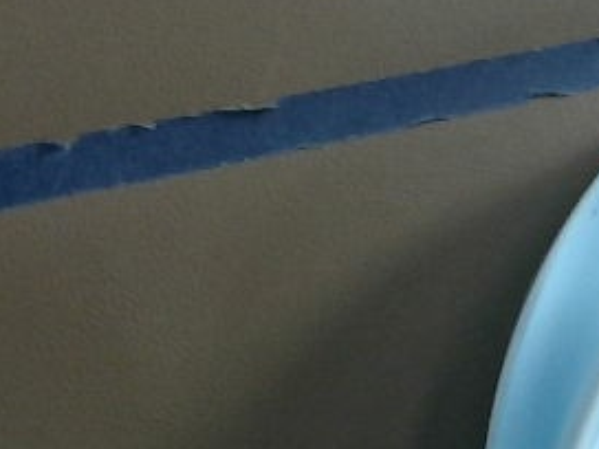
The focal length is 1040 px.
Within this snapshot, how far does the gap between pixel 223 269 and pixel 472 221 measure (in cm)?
4.6

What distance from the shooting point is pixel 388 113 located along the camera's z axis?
0.185 m

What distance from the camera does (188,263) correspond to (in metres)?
0.181

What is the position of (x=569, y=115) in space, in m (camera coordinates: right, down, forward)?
(0.051, -0.020, 0.191)

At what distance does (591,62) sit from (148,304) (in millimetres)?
92

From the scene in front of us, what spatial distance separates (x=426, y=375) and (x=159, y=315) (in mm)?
48

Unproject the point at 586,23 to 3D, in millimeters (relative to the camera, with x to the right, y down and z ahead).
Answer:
(54, -38, 190)

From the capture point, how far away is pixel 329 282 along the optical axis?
186 millimetres

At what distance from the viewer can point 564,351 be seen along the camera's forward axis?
19.0cm

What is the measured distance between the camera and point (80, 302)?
17.9 cm

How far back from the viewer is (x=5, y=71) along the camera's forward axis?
0.174 meters

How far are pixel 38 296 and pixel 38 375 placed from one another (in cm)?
1.3

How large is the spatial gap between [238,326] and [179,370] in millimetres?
12

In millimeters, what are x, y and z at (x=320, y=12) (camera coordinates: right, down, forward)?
(4, -37, 182)

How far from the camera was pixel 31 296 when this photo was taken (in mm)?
178

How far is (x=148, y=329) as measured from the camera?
0.594 ft

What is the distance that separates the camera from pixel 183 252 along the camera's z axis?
181 millimetres

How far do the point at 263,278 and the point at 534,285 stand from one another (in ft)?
0.165
